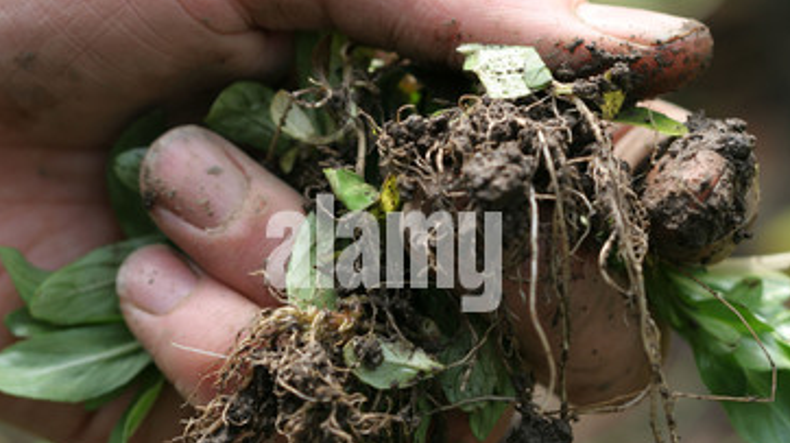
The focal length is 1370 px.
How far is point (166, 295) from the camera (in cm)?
24.7
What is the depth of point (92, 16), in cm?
24.9
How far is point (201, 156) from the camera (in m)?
0.244
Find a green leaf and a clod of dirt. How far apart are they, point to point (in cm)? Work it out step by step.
Green leaf: at (64, 365), depth ≈ 25.4 cm
Clod of dirt: at (701, 193), depth ≈ 21.3 cm
Difference in the image plane ≈ 11.3 cm
Depth difference = 25.4 - 21.3 = 4.1 cm
Distance = √(difference in the image plane² + depth difference²) = √(11.3² + 4.1²) = 12.0 cm
